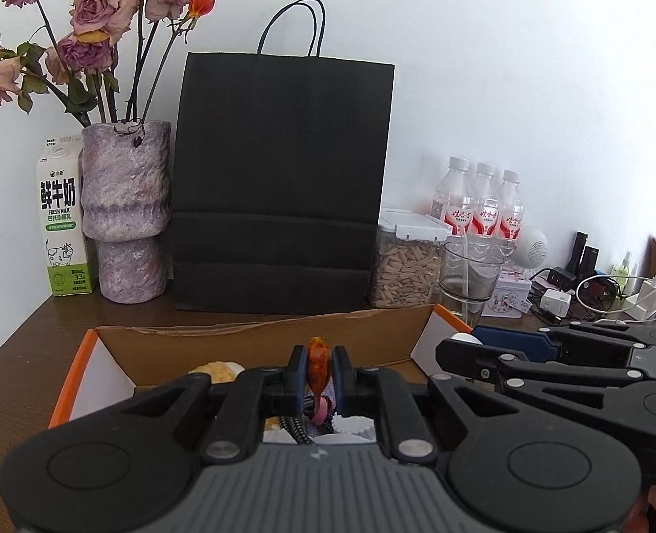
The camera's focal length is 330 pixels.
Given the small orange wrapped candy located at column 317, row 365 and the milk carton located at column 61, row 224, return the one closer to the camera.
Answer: small orange wrapped candy
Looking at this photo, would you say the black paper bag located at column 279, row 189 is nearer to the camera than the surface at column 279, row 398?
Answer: no
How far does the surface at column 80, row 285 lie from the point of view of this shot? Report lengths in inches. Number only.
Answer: 15.3
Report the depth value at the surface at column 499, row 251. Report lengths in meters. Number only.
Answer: 0.534
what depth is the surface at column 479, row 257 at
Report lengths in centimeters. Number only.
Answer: 44.0
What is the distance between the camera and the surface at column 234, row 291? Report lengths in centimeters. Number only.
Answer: 41.0
